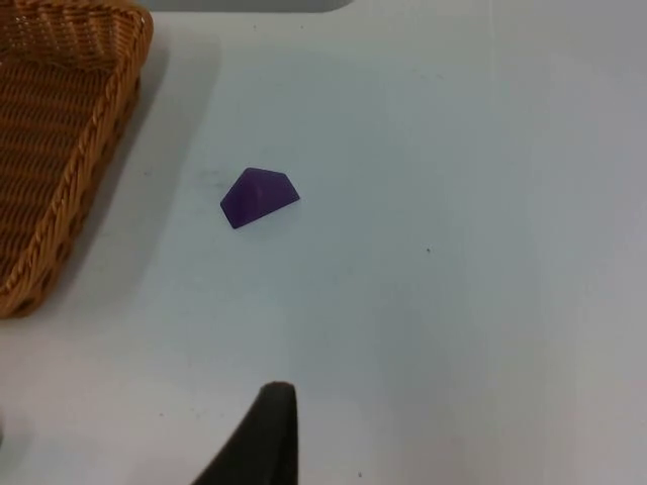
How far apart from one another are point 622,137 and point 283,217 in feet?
0.936

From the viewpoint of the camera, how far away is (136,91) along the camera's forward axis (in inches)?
21.09

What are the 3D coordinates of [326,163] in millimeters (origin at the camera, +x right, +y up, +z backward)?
(3, 81, -512)

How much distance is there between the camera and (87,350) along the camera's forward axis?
44.2cm

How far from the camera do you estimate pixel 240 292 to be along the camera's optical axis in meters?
0.458

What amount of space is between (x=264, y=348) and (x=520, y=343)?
7.02 inches

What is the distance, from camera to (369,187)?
1.635 feet

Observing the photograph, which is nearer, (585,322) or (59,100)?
(585,322)

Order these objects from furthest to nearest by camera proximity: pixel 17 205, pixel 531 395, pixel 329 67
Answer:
pixel 329 67
pixel 17 205
pixel 531 395

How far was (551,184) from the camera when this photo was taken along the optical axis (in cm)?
49.1

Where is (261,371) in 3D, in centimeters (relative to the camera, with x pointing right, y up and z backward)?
(-4.2, -7.7, -42.8)

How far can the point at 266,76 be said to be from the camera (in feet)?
1.844

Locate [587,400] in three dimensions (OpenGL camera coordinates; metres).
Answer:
(0.174, -0.092, -0.408)

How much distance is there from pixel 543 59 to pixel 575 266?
211 mm

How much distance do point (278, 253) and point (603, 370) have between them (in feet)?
0.795

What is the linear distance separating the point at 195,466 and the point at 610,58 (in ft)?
1.594

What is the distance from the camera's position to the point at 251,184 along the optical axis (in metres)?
0.469

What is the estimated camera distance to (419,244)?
1.546 ft

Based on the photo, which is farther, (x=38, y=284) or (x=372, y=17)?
(x=372, y=17)

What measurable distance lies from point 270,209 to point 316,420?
0.169 meters

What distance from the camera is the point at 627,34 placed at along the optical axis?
566 mm

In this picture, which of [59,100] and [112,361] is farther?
[59,100]

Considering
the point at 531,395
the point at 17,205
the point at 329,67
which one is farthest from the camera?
the point at 329,67
